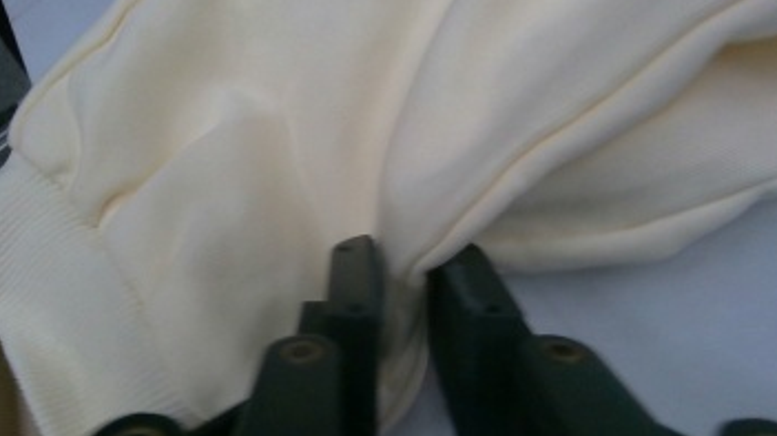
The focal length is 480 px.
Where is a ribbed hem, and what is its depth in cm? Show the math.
Location: (12, 251)
Opposite edges: (6, 353), (121, 273)
Span in pixels = √((121 − 6)² + (353 − 273)²) = 140 px
Physical span ≈ 4.1 cm
Distance from the camera = focal length × physical span ÷ span in pixels = 480 × 4.1 ÷ 140 = 14.1 cm
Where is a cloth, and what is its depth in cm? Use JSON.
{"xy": [530, 118], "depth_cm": 8.5}
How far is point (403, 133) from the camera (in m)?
0.093
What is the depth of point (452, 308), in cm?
8.1
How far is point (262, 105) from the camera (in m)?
0.119
